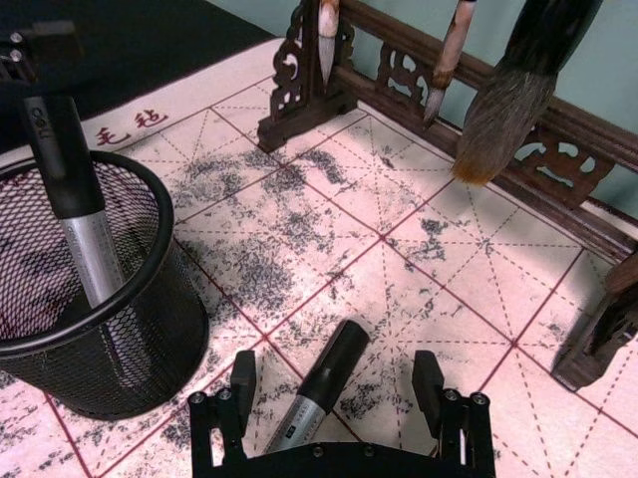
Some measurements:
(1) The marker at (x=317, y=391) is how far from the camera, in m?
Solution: About 0.186 m from the camera.
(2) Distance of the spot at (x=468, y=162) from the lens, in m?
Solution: The camera is 0.202 m from the spot at (x=468, y=162).
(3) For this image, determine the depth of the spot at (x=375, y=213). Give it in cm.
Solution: About 27.4 cm.
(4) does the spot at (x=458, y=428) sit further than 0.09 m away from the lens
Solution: Yep
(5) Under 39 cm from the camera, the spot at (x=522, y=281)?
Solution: Yep
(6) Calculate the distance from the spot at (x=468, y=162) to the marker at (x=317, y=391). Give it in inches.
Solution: My estimate is 5.4 in.
